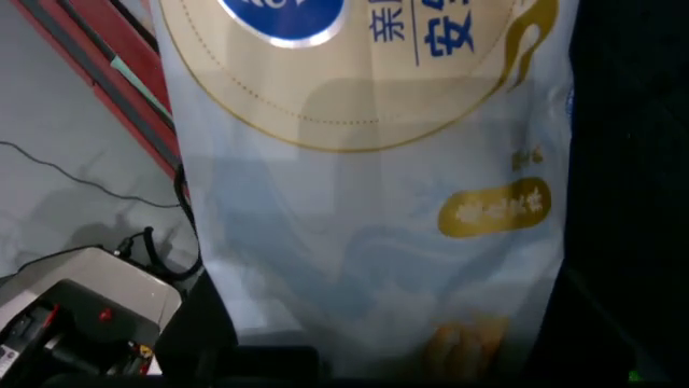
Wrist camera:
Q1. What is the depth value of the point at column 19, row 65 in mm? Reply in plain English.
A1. The depth is 1108 mm.

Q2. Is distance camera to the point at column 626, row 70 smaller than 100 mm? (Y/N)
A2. N

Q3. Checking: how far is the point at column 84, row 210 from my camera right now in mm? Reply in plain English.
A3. It's about 1084 mm away.

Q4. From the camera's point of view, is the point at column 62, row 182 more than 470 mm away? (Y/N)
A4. Y

